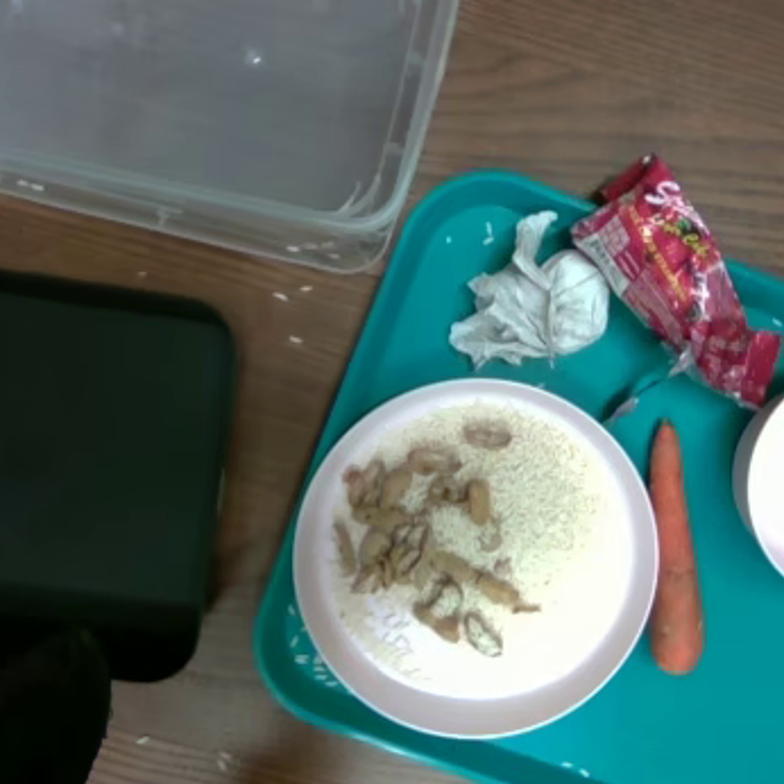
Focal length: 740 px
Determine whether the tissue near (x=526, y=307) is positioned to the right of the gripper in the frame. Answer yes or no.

yes

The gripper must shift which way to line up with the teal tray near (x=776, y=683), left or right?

Going by the photo, right.

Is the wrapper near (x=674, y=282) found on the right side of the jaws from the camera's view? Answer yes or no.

yes

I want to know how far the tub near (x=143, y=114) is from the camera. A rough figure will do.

It's about 15 inches away.

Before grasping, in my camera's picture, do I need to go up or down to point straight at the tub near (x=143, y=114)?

Go up to aim at the tub near (x=143, y=114).

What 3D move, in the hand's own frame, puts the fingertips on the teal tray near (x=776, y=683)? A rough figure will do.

It's 7 inches right, 10 inches down and 9 inches forward.

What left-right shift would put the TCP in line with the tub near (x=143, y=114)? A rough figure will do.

About 6 inches left, I think.

